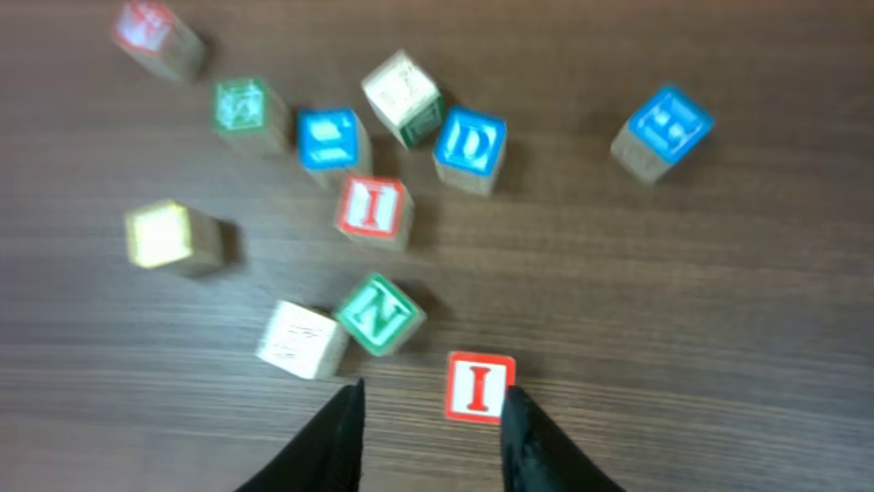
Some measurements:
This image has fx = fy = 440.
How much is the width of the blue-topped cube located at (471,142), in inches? 1.3 inches
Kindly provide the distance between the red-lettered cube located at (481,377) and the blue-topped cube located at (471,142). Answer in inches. 4.5 inches
